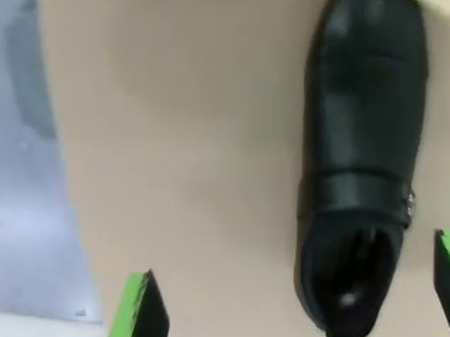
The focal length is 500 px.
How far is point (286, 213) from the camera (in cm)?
40.4
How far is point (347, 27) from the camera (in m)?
0.308
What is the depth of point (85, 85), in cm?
36.1
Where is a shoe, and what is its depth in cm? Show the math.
Pixel: (365, 68)
Edge pixels: (303, 162), (412, 168)
Size in the image = √((412 - 303)² + (168 - 162)²) = 109 px
Physical size ≈ 7.3 cm
Distance from the camera = focal length · physical size / size in the image = 500 · 7.3 / 109 = 33.5 cm
